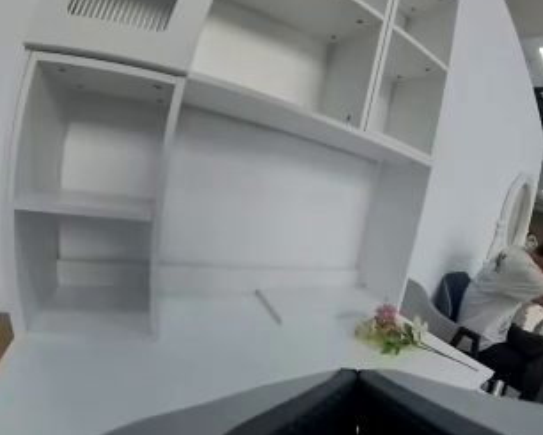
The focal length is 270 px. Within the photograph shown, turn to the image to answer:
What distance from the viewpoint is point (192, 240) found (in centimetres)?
79.4

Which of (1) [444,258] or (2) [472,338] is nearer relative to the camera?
(2) [472,338]

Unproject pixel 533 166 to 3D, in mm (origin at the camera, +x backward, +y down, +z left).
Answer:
(-1549, -508, -2147)

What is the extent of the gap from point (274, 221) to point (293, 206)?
0.079 meters

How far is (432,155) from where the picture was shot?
72.2 centimetres

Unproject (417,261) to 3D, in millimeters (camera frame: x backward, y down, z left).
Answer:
(-1159, 216, -707)

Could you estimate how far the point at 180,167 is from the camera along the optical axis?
74.7cm

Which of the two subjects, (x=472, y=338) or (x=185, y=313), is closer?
(x=185, y=313)

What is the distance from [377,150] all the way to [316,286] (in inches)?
20.57

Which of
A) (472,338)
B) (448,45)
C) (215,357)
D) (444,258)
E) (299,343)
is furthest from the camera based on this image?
(444,258)

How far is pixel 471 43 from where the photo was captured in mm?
1010

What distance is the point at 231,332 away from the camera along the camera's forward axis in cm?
62.5

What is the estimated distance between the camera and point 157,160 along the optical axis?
70.5 centimetres

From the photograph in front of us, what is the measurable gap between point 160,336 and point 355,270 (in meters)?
0.727

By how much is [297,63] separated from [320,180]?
1.246 ft

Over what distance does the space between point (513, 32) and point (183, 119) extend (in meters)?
2.102

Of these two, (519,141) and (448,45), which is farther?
(519,141)

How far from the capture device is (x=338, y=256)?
0.982 m

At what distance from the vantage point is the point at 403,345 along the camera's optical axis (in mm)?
569

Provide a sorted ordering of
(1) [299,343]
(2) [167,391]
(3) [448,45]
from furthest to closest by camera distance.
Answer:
(3) [448,45] → (1) [299,343] → (2) [167,391]

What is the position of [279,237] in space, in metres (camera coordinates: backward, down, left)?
(-0.887, 0.063, -0.025)

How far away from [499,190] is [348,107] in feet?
4.834

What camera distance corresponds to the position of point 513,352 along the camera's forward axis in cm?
80.2
